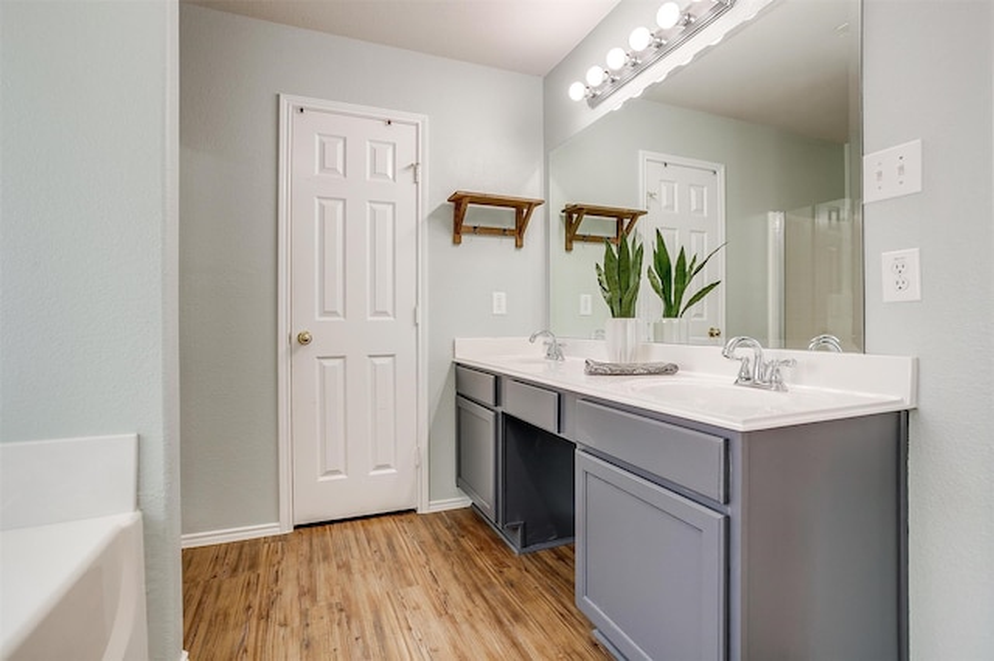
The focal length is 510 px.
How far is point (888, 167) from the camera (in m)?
1.185
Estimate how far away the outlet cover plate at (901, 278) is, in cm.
116.8
